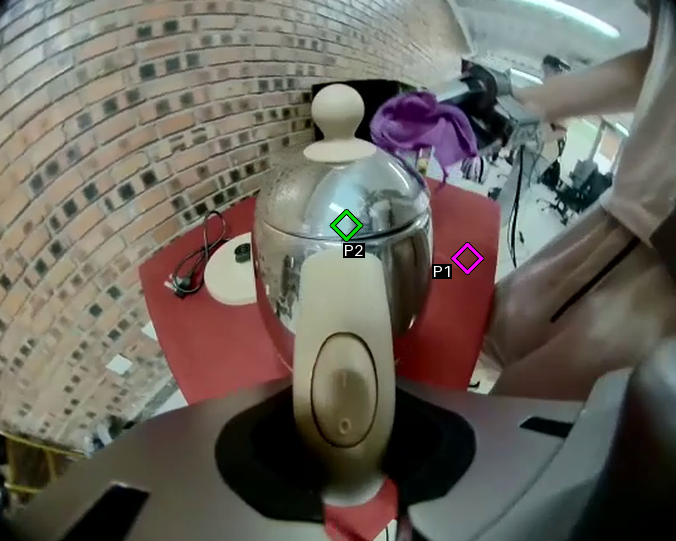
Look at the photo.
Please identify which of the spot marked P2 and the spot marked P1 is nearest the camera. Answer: The spot marked P2
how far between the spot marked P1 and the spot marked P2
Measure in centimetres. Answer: Roughly 31.5 centimeters
